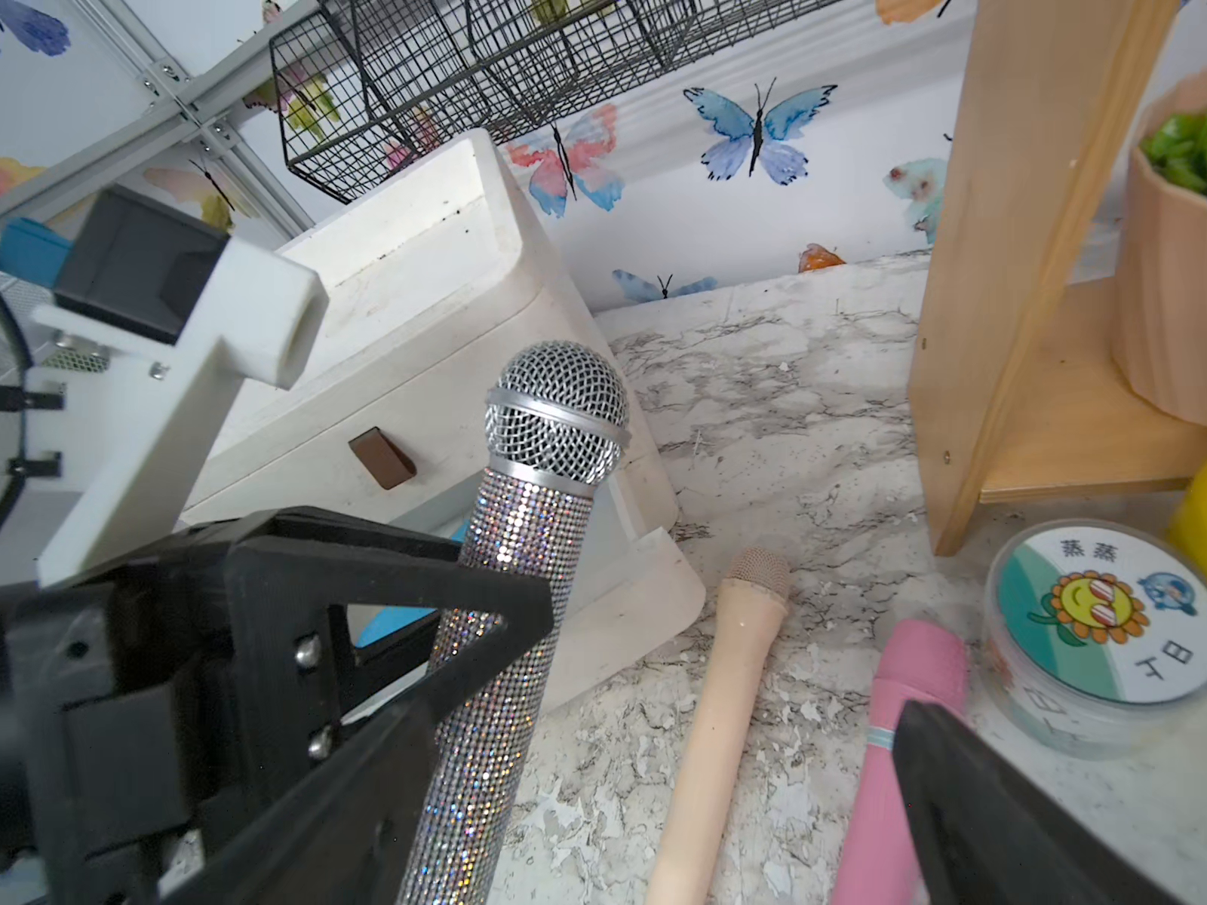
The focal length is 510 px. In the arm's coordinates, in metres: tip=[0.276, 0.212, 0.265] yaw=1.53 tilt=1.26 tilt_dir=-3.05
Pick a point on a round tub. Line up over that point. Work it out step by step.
Round tub: pixel (1103, 620)
Going straight down, the gripper lands at: (834, 892)
Gap right in the image ≈ 0.144 m
Gap up in the image ≈ 0.077 m
Image right, in the arm's axes = (cos(yaw), sin(yaw)) = (cos(1.53), sin(1.53)) = (0.041, 0.999)
Image up, in the arm's axes = (-sin(yaw), cos(yaw)) = (-0.999, 0.041)
Move = gap right * image right + gap up * image up = 0.144 * (0.041, 0.999) + 0.077 * (-0.999, 0.041) = (-0.071, 0.147) m
New position = tip + move = (0.276, 0.212) + (-0.071, 0.147) = (0.205, 0.359) m
Distance to move = sqrt((-0.071)^2 + 0.147^2) = 0.163 m
Lined up to begin with (within 0.02 m)? 0.163 >= 0.02, so no
